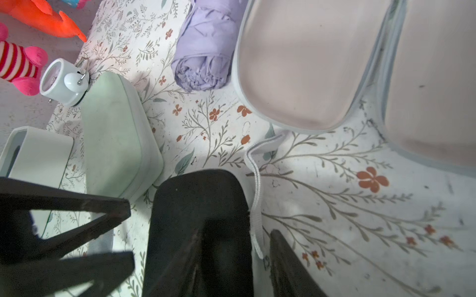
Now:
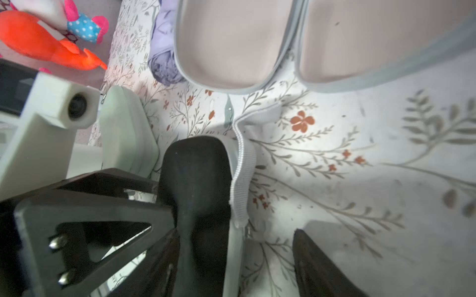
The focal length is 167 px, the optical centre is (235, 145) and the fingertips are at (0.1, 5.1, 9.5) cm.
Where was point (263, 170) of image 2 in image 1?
[318, 223]
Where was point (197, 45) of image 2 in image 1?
[254, 61]
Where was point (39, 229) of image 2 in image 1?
out of view
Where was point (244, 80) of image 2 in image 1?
[300, 115]
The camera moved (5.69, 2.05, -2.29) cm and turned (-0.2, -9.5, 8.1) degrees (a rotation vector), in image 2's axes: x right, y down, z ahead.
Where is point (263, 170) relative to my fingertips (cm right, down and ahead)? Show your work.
Same point in image 1: (318, 223)
Lens distortion: small
With the camera's turn undone = (318, 223) rotated by (0.2, 9.5, -8.1) degrees = (368, 215)
Parallax in x = 368 - 263 = 105 px
Pixels from centre = 368 - 235 = 133 px
Depth = (focal length × move right - pixels from centre × move ahead) / parallax = (167 × 5.69 - 133 × (-2.29)) / 105 = (950.23 - (-304.57)) / 105 = 1254.8 / 105 = 12.0 cm
Right of the camera = (x - centre x) × depth / focal length = (263 - 235) × 12.0 / 167 = 2.0 cm
Down from the camera = (y - centre y) × depth / focal length = (170 - 145) × 12.0 / 167 = 1.8 cm
From the fingertips = (right, down, depth) - fingertips = (2.0, 1.8, 12.0) - (0.1, 5.1, 9.5) = (1.9, -3.3, 2.5) cm
Is that point where the fingertips would close? no
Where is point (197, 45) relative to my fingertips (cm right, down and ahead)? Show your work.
Same point in image 1: (254, 61)
Lens distortion: small
With the camera's turn undone = (254, 61) rotated by (0.2, 9.5, -8.1) degrees = (270, 54)
Parallax in x = 270 - 197 = 73 px
Pixels from centre = 270 - 235 = 35 px
Depth = (focal length × move right - pixels from centre × move ahead) / parallax = (167 × 5.69 - 35 × (-2.29)) / 73 = (950.23 - (-80.15)) / 73 = 1030.38 / 73 = 14.1 cm
Right of the camera ≈ -3.3 cm
Down from the camera ≈ -7.9 cm
From the fingertips = (right, down, depth) - fingertips = (-3.3, -7.9, 14.1) - (0.1, 5.1, 9.5) = (-3.4, -13.0, 4.6) cm
Is that point where the fingertips would close? no
